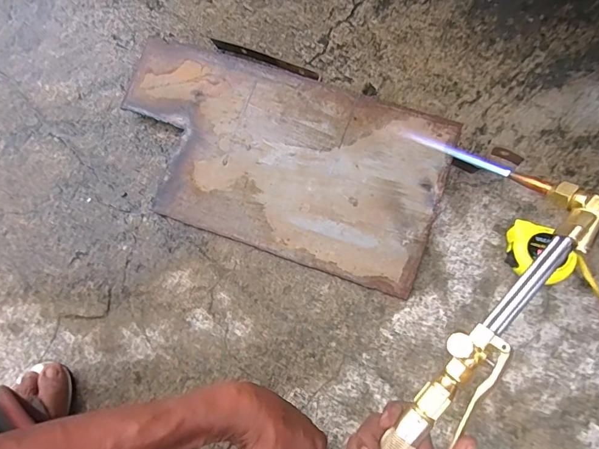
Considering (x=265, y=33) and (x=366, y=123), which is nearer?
(x=366, y=123)

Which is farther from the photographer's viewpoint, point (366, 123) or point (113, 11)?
point (113, 11)

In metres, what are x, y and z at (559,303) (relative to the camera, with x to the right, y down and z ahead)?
(0.344, 0.105, 0.542)

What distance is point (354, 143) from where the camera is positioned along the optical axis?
1.868 feet

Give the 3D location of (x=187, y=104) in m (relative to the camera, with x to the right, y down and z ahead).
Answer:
(-0.169, -0.181, 0.596)

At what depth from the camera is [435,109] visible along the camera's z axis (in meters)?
0.621

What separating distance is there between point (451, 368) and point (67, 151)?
0.612 meters

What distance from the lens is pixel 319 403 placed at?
0.515m

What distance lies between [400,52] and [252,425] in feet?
1.900

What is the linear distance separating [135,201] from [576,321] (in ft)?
2.078

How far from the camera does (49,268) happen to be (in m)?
0.569

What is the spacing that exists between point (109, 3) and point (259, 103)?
0.347m

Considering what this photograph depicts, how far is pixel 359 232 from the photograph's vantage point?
1.823ft

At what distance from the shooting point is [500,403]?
0.512 metres

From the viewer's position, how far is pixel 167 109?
0.598 meters

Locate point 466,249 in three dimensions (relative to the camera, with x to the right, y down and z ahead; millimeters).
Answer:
(233, 35, 567)

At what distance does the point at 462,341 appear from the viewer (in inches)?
13.79

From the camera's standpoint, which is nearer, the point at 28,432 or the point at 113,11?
the point at 28,432

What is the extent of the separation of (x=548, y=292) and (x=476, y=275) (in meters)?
0.093

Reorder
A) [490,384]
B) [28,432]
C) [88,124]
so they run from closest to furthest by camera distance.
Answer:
[28,432] < [490,384] < [88,124]

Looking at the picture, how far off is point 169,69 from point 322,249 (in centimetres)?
36.0

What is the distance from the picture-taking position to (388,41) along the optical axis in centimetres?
65.3

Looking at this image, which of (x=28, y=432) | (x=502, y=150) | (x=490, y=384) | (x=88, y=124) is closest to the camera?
(x=28, y=432)
